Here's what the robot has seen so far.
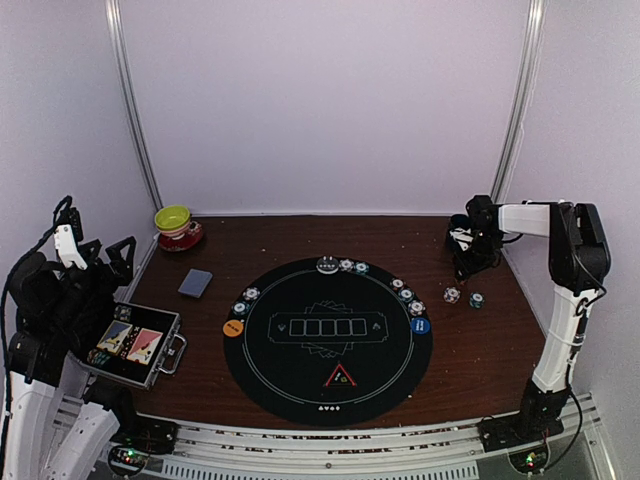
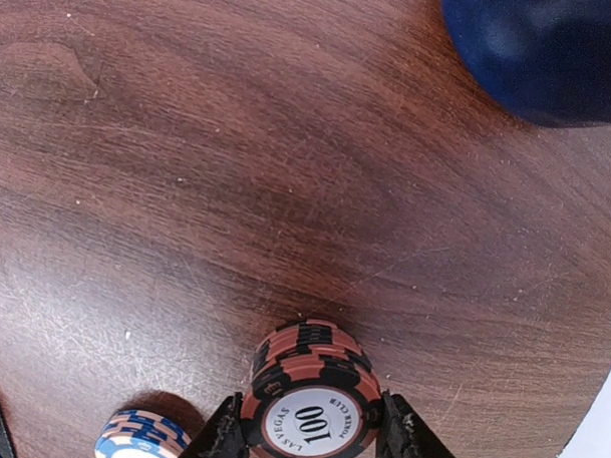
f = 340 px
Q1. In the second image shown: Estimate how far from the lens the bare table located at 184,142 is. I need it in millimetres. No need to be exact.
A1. Maybe 98 mm.

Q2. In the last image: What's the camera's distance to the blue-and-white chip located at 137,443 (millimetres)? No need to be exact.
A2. I'd estimate 94 mm.

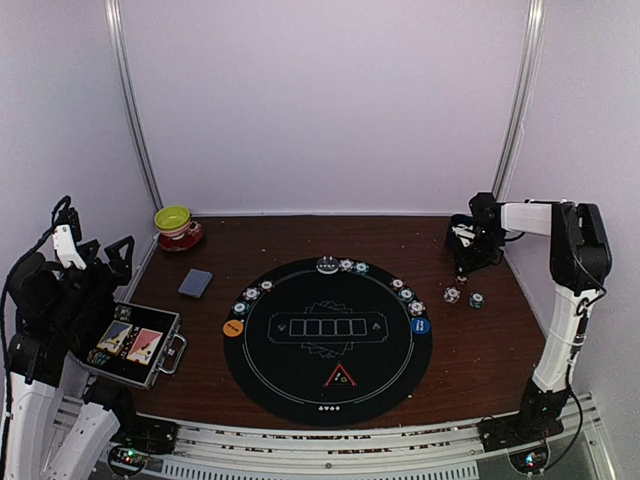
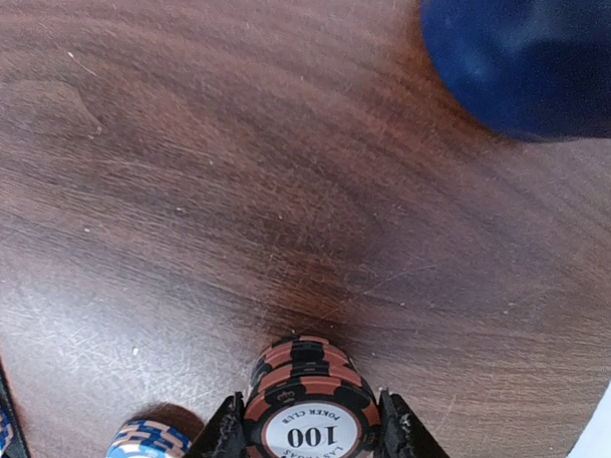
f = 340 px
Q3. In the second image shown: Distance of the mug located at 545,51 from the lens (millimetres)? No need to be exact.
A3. It's 61 mm away.

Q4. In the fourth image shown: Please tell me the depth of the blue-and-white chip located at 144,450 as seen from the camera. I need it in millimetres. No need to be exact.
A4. Approximately 101 mm.

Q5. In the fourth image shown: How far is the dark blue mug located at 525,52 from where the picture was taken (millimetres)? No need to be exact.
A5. Roughly 60 mm.

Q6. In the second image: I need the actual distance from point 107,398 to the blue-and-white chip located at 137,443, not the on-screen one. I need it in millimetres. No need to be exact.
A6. Straight line: 25 mm.

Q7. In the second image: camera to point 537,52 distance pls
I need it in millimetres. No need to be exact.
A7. 64 mm.

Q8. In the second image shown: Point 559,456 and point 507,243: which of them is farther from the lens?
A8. That's point 559,456.

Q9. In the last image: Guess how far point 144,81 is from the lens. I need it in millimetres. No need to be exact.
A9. The depth is 104 mm.

